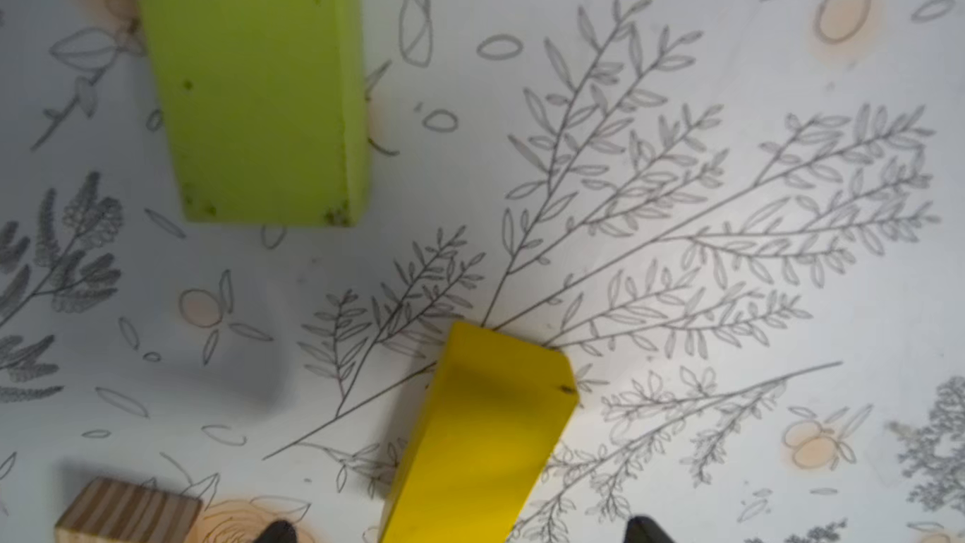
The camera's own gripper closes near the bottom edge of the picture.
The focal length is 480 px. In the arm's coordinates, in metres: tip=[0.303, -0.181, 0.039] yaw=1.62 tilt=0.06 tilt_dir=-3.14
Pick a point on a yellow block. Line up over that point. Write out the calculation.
Yellow block: pixel (501, 400)
Where the gripper would land: (454, 492)
Offset right in the image ≈ 0.010 m
Offset up in the image ≈ 0.024 m
Image right, in the arm's axes = (cos(yaw), sin(yaw)) = (cos(1.62), sin(1.62)) = (-0.049, 0.999)
Image up, in the arm's axes = (-sin(yaw), cos(yaw)) = (-0.999, -0.049)
Move = offset right * image right + offset up * image up = 0.010 * (-0.049, 0.999) + 0.024 * (-0.999, -0.049) = (-0.024, 0.009) m
New position = tip + move = (0.303, -0.181) + (-0.024, 0.009) = (0.279, -0.172) m
Length of the move = sqrt((-0.024)^2 + 0.009^2) = 0.026 m
Lined up before the move (within 0.02 m)? 0.026 >= 0.02, so no
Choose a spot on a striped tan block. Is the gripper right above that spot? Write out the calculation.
Striped tan block: pixel (125, 532)
Where the gripper would land: (454, 492)
Offset right in the image ≈ -0.080 m
Offset up in the image ≈ -0.016 m
Image right, in the arm's axes = (cos(yaw), sin(yaw)) = (cos(1.62), sin(1.62)) = (-0.049, 0.999)
Image up, in the arm's axes = (-sin(yaw), cos(yaw)) = (-0.999, -0.049)
Move = offset right * image right + offset up * image up = -0.080 * (-0.049, 0.999) + (-0.016) * (-0.999, -0.049) = (0.020, -0.079) m
New position = tip + move = (0.303, -0.181) + (0.020, -0.079) = (0.323, -0.260) m
Length of the move = sqrt(0.020^2 + (-0.079)^2) = 0.081 m
Lined up (within 0.02 m)? 0.081 >= 0.02, so no
